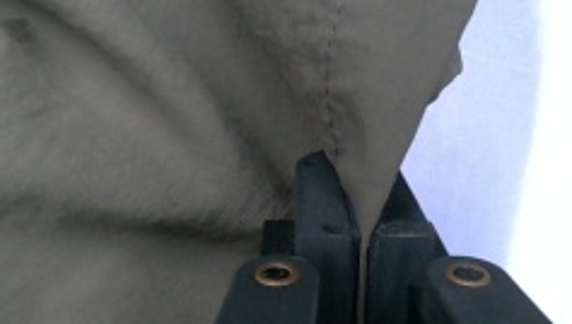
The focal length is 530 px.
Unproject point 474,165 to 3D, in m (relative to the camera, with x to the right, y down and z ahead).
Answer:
(0.047, 0.001, 0.130)

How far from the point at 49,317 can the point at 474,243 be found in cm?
9.6

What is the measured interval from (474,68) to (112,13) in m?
0.093

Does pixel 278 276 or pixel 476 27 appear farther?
pixel 476 27

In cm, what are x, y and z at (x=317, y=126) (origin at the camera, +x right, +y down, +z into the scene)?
(0.6, -0.7, 10.6)

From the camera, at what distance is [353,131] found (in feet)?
0.319

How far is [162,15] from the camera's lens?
0.423ft

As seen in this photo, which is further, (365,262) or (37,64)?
(37,64)

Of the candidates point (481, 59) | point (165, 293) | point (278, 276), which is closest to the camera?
point (278, 276)

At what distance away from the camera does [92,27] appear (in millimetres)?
124

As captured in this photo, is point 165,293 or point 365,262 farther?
point 165,293

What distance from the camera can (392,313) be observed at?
81mm

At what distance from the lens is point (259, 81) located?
4.94 inches

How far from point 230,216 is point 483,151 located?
6.6 centimetres

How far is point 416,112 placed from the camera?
9.5 centimetres

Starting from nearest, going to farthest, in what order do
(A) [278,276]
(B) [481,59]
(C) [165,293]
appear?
(A) [278,276] → (C) [165,293] → (B) [481,59]

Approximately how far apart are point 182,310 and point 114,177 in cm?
3.2

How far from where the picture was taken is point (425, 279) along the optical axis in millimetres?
73

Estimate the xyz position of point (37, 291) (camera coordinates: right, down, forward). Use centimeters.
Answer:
(-5.2, 2.7, 11.0)

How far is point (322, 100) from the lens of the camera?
0.329 ft

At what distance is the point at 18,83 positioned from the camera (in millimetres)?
123

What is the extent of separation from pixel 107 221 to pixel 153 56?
3.9cm
